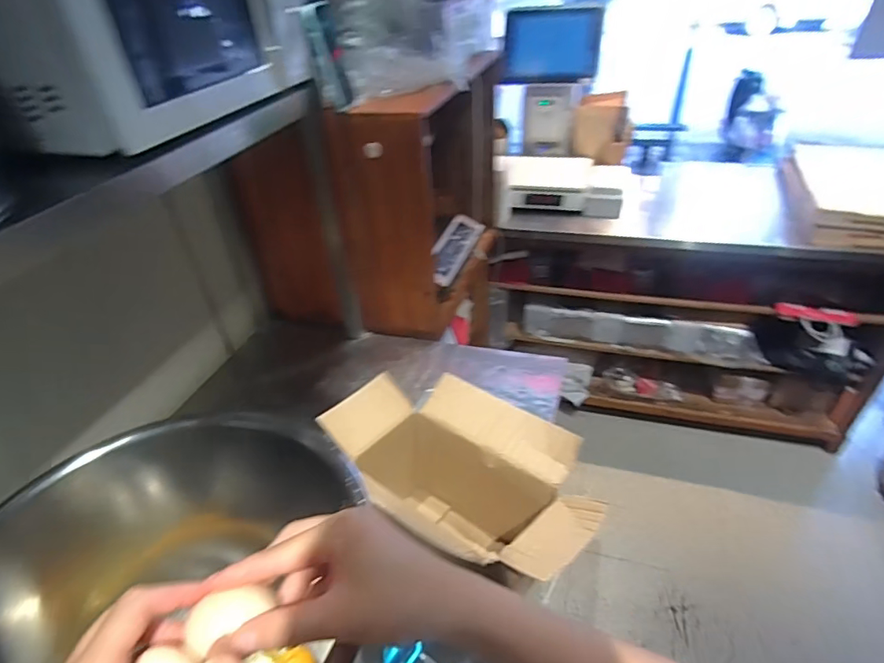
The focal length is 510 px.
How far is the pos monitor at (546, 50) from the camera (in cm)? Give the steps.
Edges: (503, 44), (600, 44)
True span ≈ 28.7 cm
Apparent span = 600 - 503 = 97 px
Depth = focal length · true span / apparent span = 510 · 28.7 / 97 = 150.9 cm
